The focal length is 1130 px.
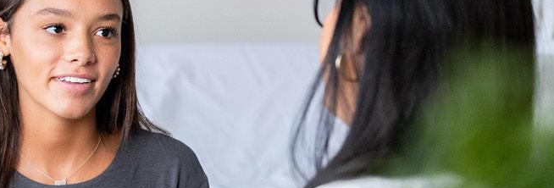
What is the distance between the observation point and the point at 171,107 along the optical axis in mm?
2917

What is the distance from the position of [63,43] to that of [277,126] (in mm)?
1454

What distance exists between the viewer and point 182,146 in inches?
62.7

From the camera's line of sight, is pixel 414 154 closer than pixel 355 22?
Yes

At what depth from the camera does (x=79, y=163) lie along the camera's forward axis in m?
1.54

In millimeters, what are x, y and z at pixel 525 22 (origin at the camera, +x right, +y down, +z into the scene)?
(198, -57, 900)

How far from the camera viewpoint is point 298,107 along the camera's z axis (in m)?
2.95

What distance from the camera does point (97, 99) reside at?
153 centimetres

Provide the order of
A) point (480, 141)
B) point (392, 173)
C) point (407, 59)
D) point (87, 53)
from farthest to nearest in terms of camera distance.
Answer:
point (87, 53) → point (407, 59) → point (392, 173) → point (480, 141)

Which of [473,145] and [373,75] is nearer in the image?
[473,145]

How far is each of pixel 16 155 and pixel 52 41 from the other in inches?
6.5

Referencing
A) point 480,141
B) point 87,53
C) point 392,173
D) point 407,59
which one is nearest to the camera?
point 480,141

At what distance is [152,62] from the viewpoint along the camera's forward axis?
9.83 ft

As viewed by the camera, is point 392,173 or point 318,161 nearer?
point 392,173

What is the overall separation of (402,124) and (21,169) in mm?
792

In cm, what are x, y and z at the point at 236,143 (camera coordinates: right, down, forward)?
(-10, 13, 286)

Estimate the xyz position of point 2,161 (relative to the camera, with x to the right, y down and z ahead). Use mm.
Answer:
(-365, 90, 1495)

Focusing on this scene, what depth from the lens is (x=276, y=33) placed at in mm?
3417

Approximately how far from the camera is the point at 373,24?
0.89m

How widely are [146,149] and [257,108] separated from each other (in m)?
1.41

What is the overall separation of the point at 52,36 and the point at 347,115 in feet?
2.20

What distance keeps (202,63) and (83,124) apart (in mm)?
1502

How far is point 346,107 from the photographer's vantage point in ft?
3.11
